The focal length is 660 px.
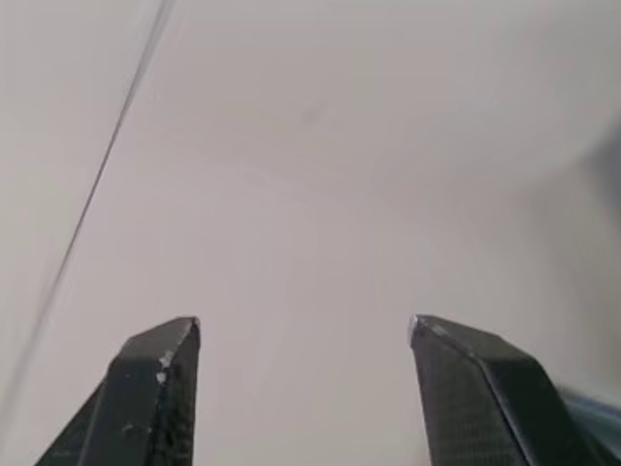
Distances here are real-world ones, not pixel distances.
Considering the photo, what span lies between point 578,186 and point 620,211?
1.4 cm

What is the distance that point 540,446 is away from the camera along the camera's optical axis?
0.065m

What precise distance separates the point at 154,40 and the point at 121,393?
203 mm

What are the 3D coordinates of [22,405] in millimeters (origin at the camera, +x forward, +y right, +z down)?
(213, -99, 59)

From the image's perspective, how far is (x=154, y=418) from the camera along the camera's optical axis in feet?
0.215

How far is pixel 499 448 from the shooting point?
68mm

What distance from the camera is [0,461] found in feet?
0.682

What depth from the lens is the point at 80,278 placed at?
224mm

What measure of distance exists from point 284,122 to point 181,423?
16.6cm

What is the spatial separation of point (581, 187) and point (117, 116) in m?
0.159

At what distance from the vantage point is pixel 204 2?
0.249 m

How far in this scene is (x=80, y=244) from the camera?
228mm

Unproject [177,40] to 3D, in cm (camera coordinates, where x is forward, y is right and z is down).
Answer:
(24.6, -5.0, -7.1)

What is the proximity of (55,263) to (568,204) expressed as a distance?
0.171 metres

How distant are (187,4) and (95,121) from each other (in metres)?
0.056

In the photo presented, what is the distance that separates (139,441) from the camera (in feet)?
0.206

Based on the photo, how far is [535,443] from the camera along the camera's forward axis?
2.56 inches

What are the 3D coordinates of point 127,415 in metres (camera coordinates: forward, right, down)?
(0.066, -0.019, 0.019)
